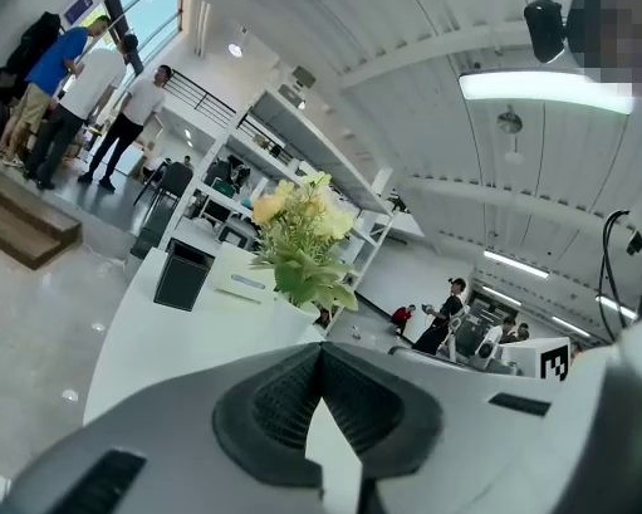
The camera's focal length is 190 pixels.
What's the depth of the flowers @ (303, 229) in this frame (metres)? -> around 0.218 m
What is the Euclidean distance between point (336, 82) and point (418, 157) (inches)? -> around 60.4 in
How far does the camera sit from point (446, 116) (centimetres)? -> around 147.7 cm
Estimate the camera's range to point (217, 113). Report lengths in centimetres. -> around 446.5 cm
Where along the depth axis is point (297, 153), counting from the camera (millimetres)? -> around 1908 mm
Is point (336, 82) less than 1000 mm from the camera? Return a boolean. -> false
